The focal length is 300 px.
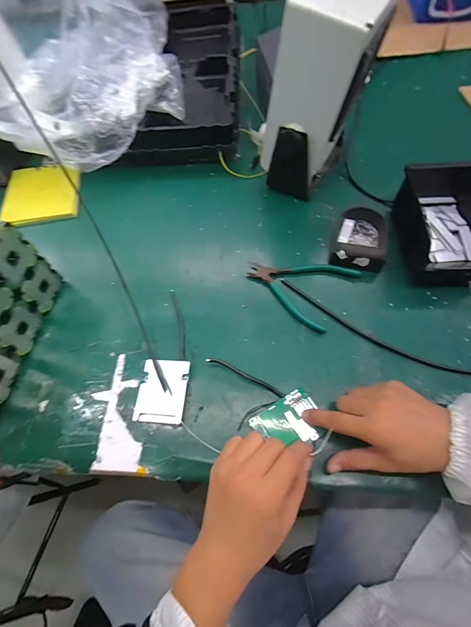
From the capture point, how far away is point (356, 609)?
1.115ft

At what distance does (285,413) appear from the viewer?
0.364 metres

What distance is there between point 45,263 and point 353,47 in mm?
473

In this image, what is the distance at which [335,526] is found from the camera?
462 millimetres

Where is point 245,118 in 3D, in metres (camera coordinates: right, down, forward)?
(0.019, -0.398, 0.606)

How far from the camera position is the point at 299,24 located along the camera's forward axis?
0.324 m

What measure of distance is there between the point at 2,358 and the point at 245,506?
0.355 meters

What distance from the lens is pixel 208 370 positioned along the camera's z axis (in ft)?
1.310

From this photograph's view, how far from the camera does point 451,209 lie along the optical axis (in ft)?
1.487

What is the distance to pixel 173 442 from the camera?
1.187 feet

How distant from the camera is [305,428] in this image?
354 millimetres

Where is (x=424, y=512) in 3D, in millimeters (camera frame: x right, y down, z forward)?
(256, 271, 403)

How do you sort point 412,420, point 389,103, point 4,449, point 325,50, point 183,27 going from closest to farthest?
point 412,420
point 325,50
point 4,449
point 389,103
point 183,27

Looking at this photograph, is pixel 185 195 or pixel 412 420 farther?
pixel 185 195

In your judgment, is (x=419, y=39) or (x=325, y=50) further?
(x=419, y=39)

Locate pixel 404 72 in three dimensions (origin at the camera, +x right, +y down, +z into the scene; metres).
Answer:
(0.357, -0.509, 0.627)

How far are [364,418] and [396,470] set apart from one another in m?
0.062

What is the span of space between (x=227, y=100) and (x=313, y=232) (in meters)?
0.297

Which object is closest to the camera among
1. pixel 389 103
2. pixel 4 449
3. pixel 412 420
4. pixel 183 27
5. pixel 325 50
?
pixel 412 420

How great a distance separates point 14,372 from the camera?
40.9 centimetres

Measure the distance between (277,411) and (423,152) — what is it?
0.607 meters

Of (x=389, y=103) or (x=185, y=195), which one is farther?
(x=389, y=103)

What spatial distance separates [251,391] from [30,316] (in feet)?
1.084
